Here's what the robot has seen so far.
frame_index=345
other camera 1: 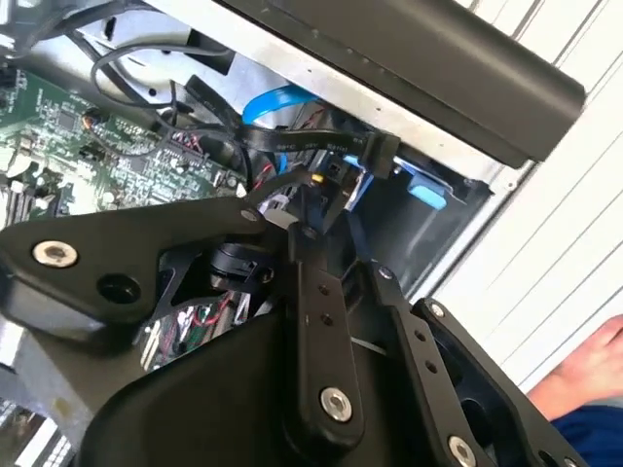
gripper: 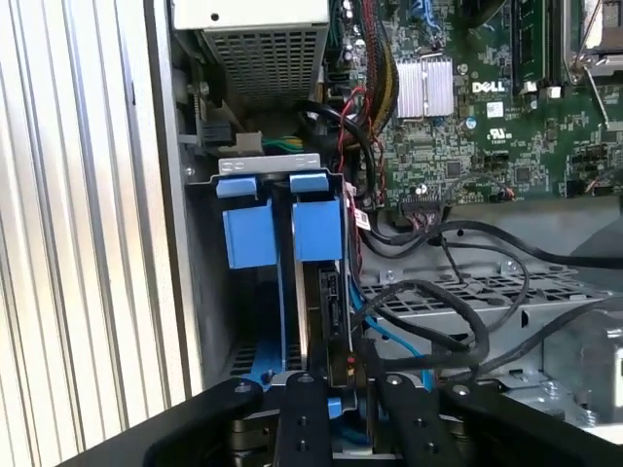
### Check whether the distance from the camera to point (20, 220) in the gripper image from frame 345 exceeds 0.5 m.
no

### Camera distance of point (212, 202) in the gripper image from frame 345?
Looks like 0.189 m.

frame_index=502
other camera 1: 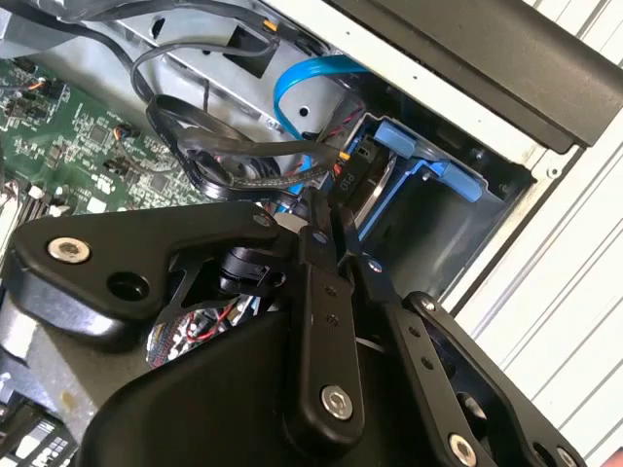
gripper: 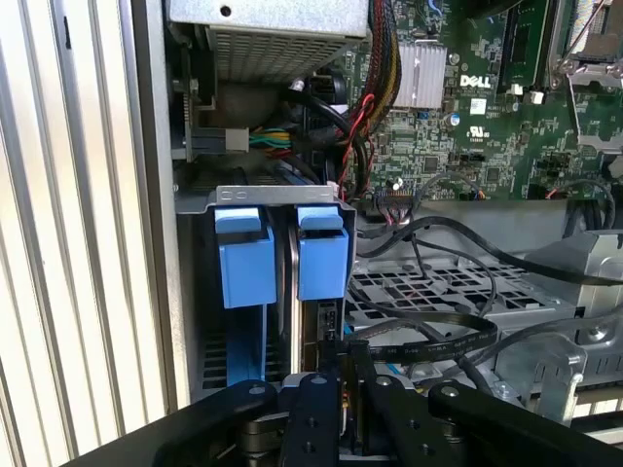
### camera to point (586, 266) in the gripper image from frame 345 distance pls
The camera is 0.274 m from point (586, 266) in the gripper image from frame 345.

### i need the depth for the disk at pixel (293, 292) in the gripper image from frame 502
Somewhere near 0.162 m.

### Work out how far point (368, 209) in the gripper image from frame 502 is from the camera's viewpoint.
0.308 m, roughly.

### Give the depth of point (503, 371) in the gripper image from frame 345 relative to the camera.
The depth is 0.244 m.

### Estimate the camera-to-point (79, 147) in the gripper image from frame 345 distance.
It's roughly 0.306 m from the lens.

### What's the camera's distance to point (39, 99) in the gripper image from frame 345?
0.300 m from the camera.

